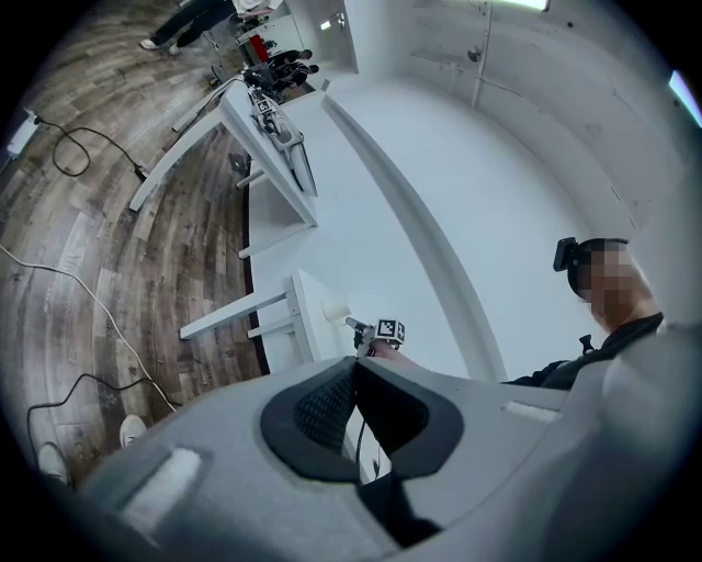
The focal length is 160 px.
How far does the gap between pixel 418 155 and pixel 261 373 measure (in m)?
2.014

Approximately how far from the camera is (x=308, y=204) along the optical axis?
1.125m

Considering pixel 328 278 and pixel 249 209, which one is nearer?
pixel 328 278

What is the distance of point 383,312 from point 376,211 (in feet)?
2.397

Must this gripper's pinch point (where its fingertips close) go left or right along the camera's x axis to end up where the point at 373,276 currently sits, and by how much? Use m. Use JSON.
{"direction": "right", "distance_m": 0.122}

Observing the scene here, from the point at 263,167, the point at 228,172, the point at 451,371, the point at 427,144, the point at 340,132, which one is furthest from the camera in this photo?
the point at 340,132

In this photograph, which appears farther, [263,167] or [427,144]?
[427,144]

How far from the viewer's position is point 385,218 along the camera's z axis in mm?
1155

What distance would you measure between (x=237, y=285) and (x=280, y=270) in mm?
353

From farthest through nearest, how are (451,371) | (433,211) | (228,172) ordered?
1. (228,172)
2. (433,211)
3. (451,371)

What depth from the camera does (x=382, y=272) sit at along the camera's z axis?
104.7 cm

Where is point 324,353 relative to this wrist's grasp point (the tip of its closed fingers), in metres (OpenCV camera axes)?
(-0.088, 0.165, 0.324)

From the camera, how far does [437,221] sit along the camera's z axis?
0.924 m

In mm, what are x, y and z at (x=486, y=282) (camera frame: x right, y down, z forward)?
(736, 38, 775)

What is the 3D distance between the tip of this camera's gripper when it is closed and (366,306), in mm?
903

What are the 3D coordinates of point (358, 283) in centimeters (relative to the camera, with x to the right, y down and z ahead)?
(3.2, 5.1, 104.9)

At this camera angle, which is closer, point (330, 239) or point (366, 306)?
point (366, 306)

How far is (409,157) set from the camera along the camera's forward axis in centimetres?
111.6

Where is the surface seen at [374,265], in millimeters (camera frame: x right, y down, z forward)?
(140, -70, 1069)

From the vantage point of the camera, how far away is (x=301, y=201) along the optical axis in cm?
95.6

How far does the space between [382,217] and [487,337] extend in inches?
40.23

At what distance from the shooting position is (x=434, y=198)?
975mm

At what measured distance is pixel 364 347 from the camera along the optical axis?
494 millimetres

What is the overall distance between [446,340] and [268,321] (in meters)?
1.163

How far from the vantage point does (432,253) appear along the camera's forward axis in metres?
1.033

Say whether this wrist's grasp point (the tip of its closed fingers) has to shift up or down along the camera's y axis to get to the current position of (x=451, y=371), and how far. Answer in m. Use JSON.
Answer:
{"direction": "down", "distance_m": 0.501}

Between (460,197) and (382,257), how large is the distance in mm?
685
